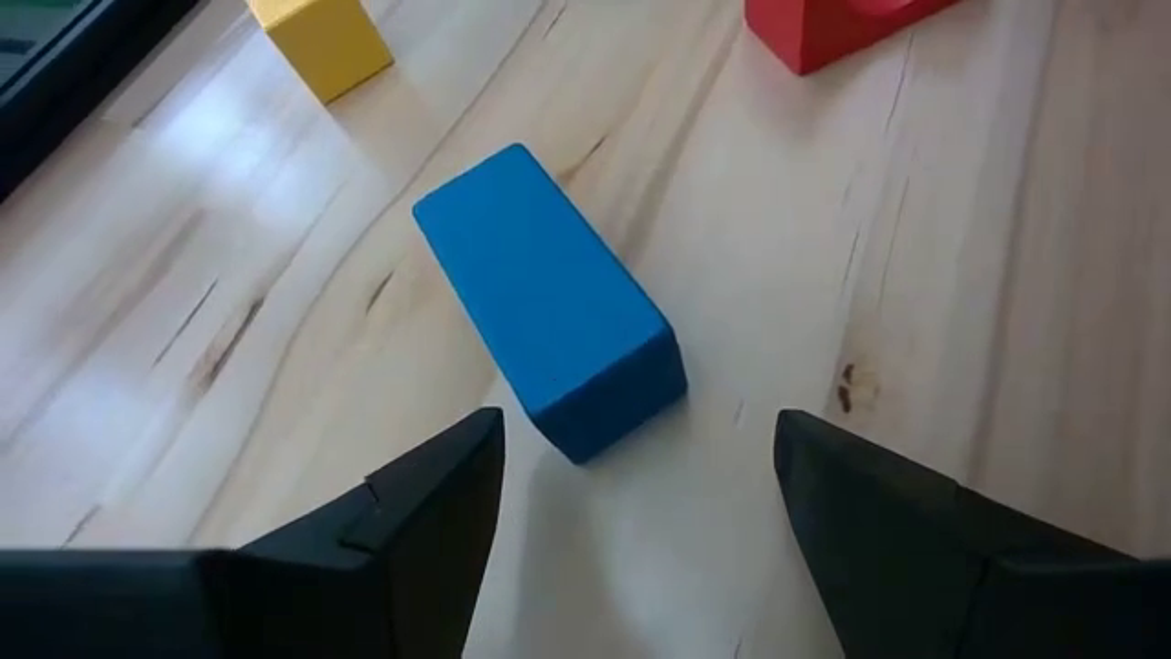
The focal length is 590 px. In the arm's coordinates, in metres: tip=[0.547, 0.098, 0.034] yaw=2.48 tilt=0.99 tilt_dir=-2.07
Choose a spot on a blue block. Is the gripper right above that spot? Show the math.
Blue block: at (551, 302)
Spot straight below the gripper: (656, 466)
Error right in the image ~ -0.013 m
Error up in the image ~ 0.020 m
Image right, in the arm's axes = (cos(yaw), sin(yaw)) = (cos(2.48), sin(2.48)) = (-0.789, 0.614)
Image up, in the arm's axes = (-sin(yaw), cos(yaw)) = (-0.614, -0.789)
Move = error right * image right + error up * image up = -0.013 * (-0.789, 0.614) + 0.020 * (-0.614, -0.789) = (-0.002, -0.024) m
New position = tip + move = (0.547, 0.098) + (-0.002, -0.024) = (0.545, 0.074) m
Length of the move = sqrt((-0.002)**2 + (-0.024)**2) = 0.024 m
Lined up (within 0.02 m)? 0.024 >= 0.02, so no
